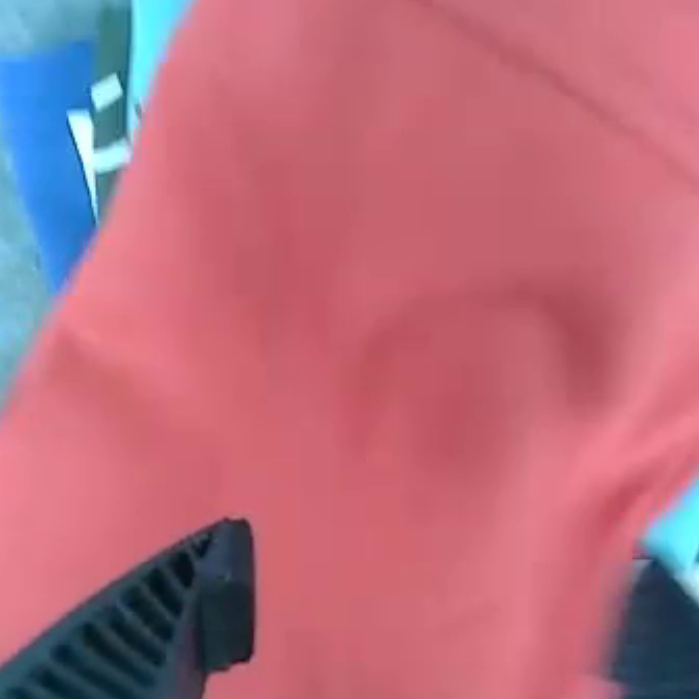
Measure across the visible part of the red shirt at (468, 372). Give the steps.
Real size ≈ 12.8 cm
Edges: (110, 207), (696, 477)
Size in the image = √((696 − 110)² + (477 − 207)²) = 645 px
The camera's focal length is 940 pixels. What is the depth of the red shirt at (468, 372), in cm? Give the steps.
Distance = focal length × real size / size in the image = 940 × 12.8 / 645 = 18.7 cm
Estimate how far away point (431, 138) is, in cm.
18.8
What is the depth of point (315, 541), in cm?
18.8
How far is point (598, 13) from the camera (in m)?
0.185
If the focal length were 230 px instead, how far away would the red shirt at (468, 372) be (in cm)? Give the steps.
Distance = focal length × real size / size in the image = 230 × 12.8 / 645 = 4.6 cm
